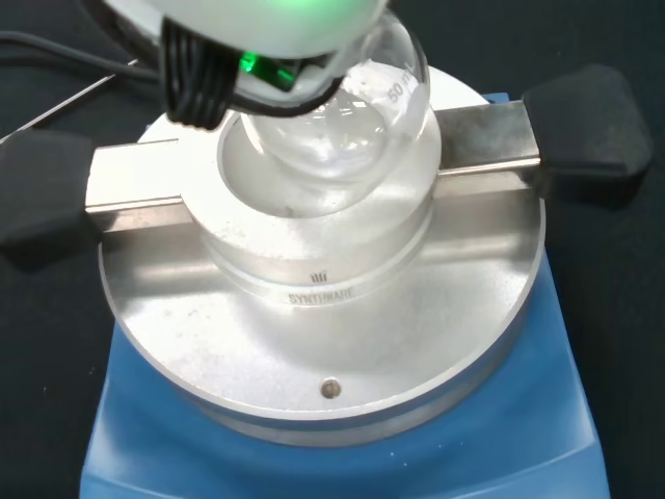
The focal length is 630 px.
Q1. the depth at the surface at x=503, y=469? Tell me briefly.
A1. I'd estimate 19.2cm.

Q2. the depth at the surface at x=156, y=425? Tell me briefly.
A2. I'd estimate 20.8cm.

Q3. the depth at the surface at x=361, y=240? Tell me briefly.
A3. I'd estimate 17.4cm.

